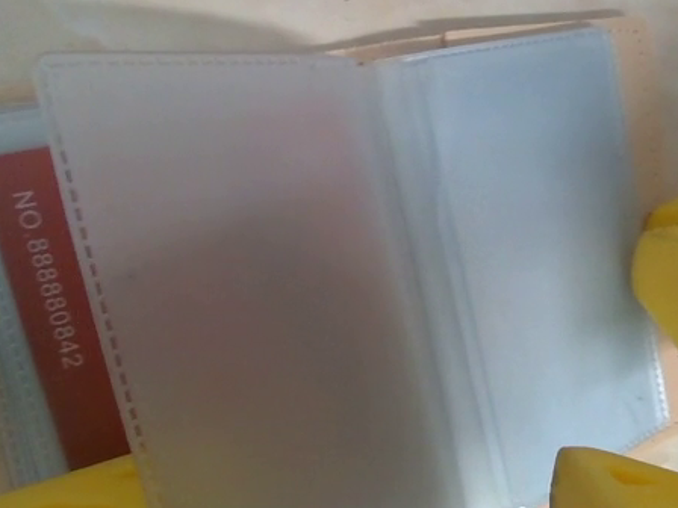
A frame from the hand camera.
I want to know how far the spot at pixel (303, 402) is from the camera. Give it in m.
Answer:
0.08
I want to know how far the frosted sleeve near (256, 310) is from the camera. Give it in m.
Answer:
0.08
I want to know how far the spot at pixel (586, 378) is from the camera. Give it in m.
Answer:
0.13
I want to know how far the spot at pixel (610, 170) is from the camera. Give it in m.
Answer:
0.13
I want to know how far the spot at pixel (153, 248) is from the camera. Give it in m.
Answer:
0.07
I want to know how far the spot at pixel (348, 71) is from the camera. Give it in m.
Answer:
0.10
